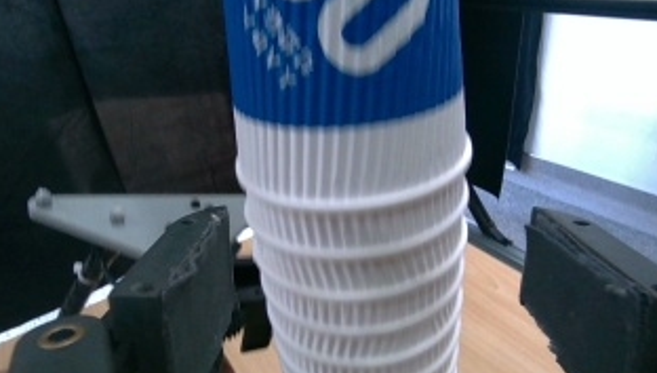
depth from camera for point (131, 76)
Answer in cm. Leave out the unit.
117.9
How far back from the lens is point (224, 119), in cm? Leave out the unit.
133.7
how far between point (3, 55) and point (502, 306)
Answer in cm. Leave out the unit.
112.0
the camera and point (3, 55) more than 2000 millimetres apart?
No
